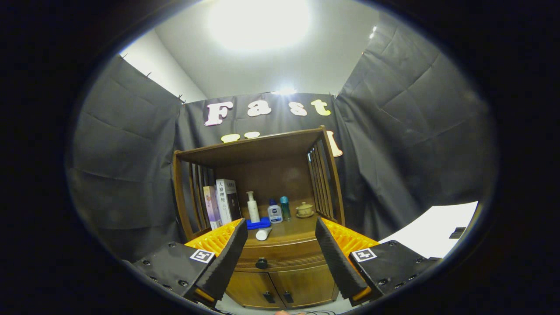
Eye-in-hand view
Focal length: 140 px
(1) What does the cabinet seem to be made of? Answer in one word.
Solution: Wood
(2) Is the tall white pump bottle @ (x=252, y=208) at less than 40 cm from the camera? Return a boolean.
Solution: False
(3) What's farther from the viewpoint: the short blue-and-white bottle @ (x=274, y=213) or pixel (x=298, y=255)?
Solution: The short blue-and-white bottle @ (x=274, y=213).
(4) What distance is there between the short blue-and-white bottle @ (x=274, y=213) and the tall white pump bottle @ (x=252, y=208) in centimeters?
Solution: Around 10.7 cm.
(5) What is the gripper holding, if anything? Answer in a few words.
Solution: Nothing, it is open
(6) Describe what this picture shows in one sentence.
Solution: A fisheye view shows a two-fingered gripper in front of a brown cabinet with books, bottles and a small jar on it, with dark sheets and cut-out letters behind.
